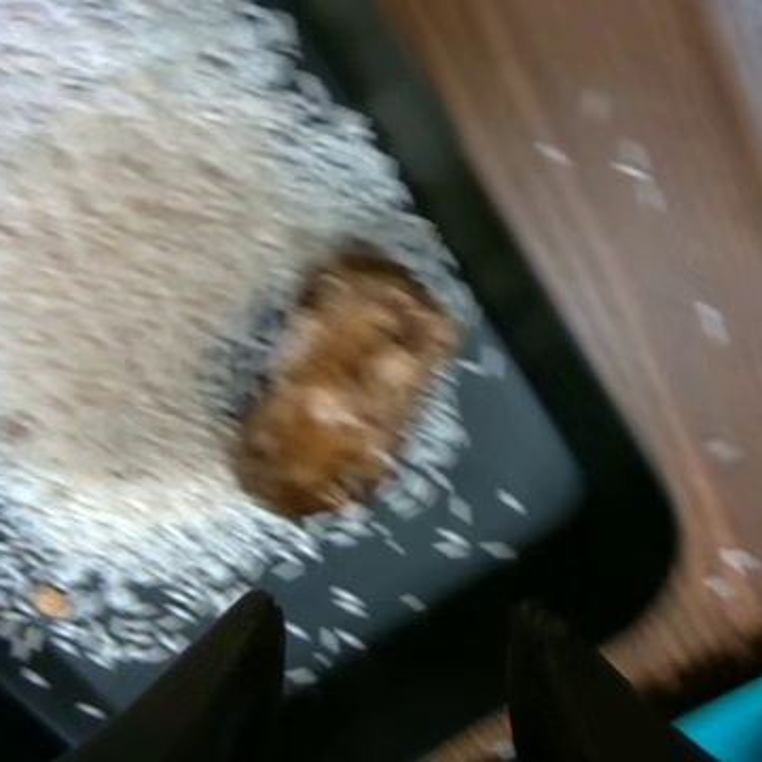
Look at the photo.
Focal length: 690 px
(1) Tool tip moves 1 inch along its heading. Still short of the black tray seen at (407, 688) afterwards?
Solution: yes
(2) Move the jaws to point at the black tray: how far each way? No need to be exact.
Solution: 0 inches to the right, 4 inches down
